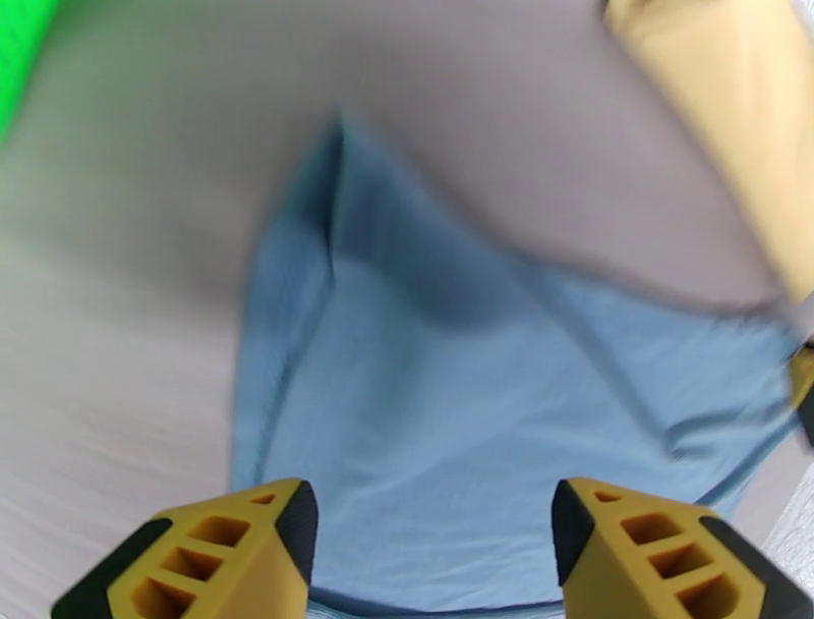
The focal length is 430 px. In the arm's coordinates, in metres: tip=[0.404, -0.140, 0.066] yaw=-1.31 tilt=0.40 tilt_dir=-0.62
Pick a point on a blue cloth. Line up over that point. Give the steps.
Blue cloth: pixel (430, 373)
Where the gripper would land: (372, 408)
Error right in the picture ≈ 0.021 m
Error up in the picture ≈ 0.011 m
Picture right, in the arm's axes = (cos(yaw), sin(yaw)) = (cos(-1.31), sin(-1.31)) = (0.258, -0.966)
Picture up, in the arm's axes = (-sin(yaw), cos(yaw)) = (0.966, 0.258)
Move = error right * picture right + error up * picture up = 0.021 * (0.258, -0.966) + 0.011 * (0.966, 0.258) = (0.016, -0.017) m
New position = tip + move = (0.404, -0.140) + (0.016, -0.017) = (0.420, -0.157) m
Distance to move = sqrt(0.016^2 + (-0.017)^2) = 0.023 m
Already lined up (within 0.02 m)? 0.023 >= 0.02, so no
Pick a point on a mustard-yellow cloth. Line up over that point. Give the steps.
Mustard-yellow cloth: pixel (731, 61)
Where the gripper would land: (372, 408)
Error right in the picture ≈ 0.142 m
Error up in the picture ≈ 0.141 m
Picture right, in the arm's axes = (cos(yaw), sin(yaw)) = (cos(-1.31), sin(-1.31)) = (0.258, -0.966)
Picture up, in the arm's axes = (-sin(yaw), cos(yaw)) = (0.966, 0.258)
Move = error right * picture right + error up * picture up = 0.142 * (0.258, -0.966) + 0.141 * (0.966, 0.258) = (0.173, -0.101) m
New position = tip + move = (0.404, -0.140) + (0.173, -0.101) = (0.577, -0.241) m
Distance to move = sqrt(0.173^2 + (-0.101)^2) = 0.200 m
Already lined up (within 0.02 m)? 0.200 >= 0.02, so no
